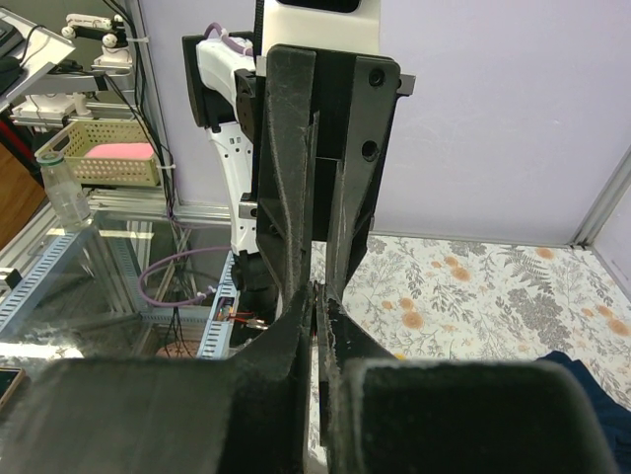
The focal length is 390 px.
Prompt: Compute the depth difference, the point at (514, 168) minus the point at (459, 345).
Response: 175 mm.

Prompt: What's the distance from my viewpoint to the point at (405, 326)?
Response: 703 mm.

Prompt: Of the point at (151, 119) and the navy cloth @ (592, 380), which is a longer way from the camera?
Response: The point at (151, 119).

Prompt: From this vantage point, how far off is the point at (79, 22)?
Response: 1567 mm.

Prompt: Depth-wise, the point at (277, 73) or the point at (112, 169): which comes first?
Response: The point at (277, 73).

